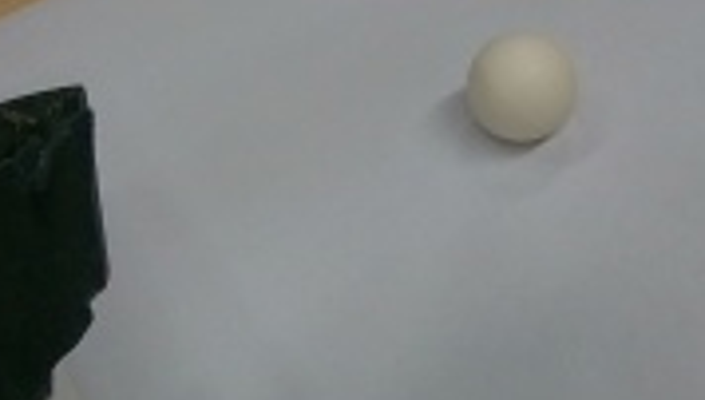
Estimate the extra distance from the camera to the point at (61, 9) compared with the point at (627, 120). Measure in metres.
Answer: About 0.087 m.
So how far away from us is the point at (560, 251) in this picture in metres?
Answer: Depth: 0.290 m.
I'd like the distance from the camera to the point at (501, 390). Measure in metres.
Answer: The point at (501, 390) sits about 0.264 m away.
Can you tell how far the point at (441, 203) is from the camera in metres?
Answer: Maybe 0.308 m.
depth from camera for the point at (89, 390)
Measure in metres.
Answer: 0.285 m, roughly.
